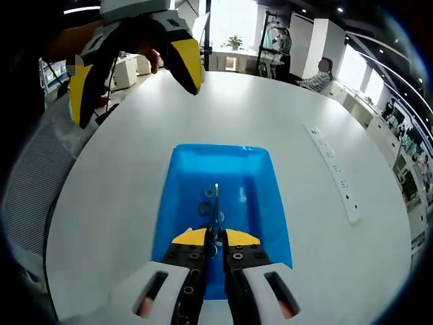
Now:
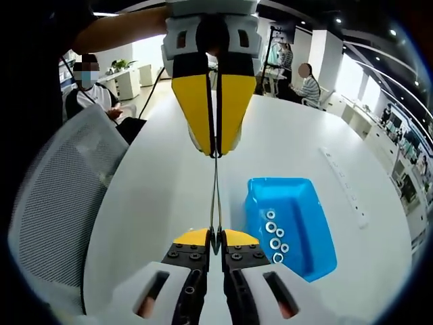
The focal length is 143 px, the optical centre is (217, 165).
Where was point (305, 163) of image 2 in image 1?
[279, 137]
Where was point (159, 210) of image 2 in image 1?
[102, 181]
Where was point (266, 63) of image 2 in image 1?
[262, 48]
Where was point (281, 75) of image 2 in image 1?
[278, 60]
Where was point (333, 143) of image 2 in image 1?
[324, 122]
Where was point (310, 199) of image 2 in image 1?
[266, 176]
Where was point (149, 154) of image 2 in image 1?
[111, 131]
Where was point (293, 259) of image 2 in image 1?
hidden
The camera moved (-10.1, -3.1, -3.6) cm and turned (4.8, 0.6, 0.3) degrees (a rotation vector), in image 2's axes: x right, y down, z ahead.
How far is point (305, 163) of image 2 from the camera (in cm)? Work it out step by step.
Same point in image 1: (279, 137)
Lens distortion: too large to triangulate
Depth ≈ 32.6 cm
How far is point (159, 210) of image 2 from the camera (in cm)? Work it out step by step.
Same point in image 1: (102, 181)
Lens distortion: too large to triangulate
Depth ≈ 21.7 cm
